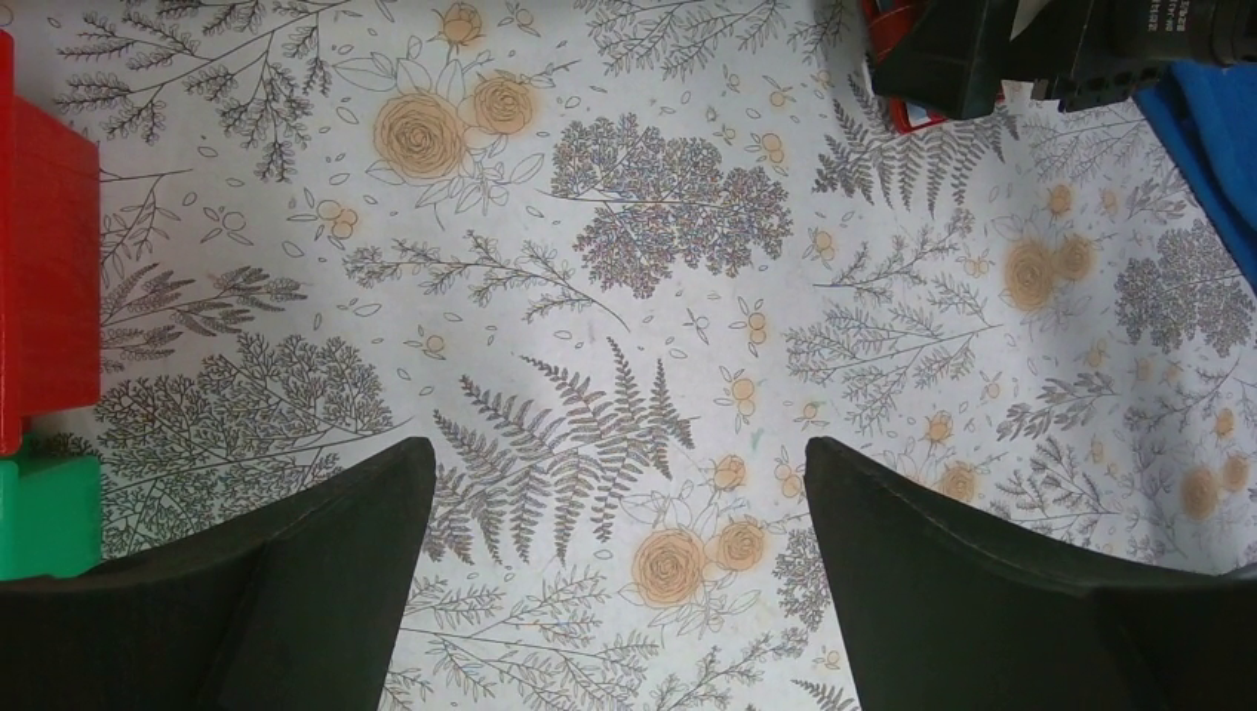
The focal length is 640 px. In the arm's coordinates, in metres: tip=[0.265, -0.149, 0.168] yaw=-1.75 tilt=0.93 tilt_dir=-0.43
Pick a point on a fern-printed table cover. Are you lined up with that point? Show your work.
Fern-printed table cover: pixel (556, 236)
Where the gripper would land, going straight down: (517, 406)
Offset right in the picture ≈ 0.018 m
Offset up in the picture ≈ 0.080 m
Picture right, in the arm's axes = (cos(yaw), sin(yaw)) = (cos(-1.75), sin(-1.75)) = (-0.178, -0.984)
Picture up, in the arm's axes = (-sin(yaw), cos(yaw)) = (0.984, -0.178)
Move = offset right · picture right + offset up · picture up = 0.018 · (-0.178, -0.984) + 0.080 · (0.984, -0.178) = (0.076, -0.032) m
New position = tip + move = (0.265, -0.149) + (0.076, -0.032) = (0.341, -0.181) m
Distance to move = √(0.076² + (-0.032)²) = 0.082 m
Lined up (within 0.02 m)? 0.082 ≥ 0.02, so no
